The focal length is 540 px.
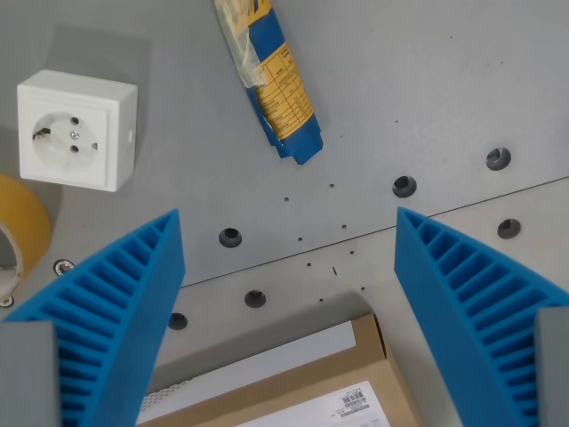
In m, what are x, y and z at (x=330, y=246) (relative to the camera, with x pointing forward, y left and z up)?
(0.431, -0.035, -0.022)

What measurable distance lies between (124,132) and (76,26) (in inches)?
2.99

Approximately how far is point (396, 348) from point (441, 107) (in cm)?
21.4

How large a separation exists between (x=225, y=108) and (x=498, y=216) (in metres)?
0.226

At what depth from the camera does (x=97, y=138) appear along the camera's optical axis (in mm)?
340

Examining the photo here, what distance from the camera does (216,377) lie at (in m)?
0.465

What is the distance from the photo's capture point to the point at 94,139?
0.347 metres

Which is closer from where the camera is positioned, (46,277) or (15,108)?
(15,108)

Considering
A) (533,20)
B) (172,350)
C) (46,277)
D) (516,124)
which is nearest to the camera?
(533,20)

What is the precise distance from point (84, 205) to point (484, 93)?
305mm

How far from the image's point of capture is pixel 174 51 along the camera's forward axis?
0.363 meters

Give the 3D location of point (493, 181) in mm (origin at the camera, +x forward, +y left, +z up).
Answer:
(409, -156, 28)

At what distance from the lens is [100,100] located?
33.2 cm

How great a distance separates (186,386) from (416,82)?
0.316 meters

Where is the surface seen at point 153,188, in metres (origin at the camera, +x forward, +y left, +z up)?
(0.407, 0.101, 0.024)

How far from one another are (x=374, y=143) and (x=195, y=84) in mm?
135

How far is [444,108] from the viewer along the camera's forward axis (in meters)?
0.384

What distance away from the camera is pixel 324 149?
0.395 metres

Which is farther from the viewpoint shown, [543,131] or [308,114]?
[543,131]

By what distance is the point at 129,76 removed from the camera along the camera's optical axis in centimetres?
37.0

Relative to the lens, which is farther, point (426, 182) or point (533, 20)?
point (426, 182)

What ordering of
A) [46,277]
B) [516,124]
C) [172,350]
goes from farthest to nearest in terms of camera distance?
[172,350]
[46,277]
[516,124]

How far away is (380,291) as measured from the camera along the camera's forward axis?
450mm
